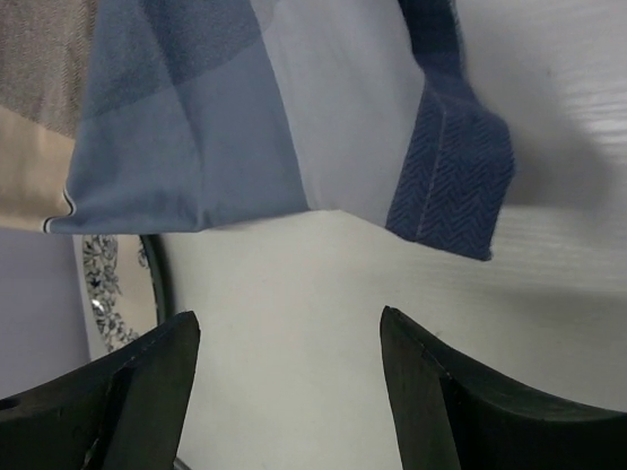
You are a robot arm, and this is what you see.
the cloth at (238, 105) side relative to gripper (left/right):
left
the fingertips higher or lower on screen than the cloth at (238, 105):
lower
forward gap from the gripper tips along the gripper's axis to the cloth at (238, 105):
0.191 metres
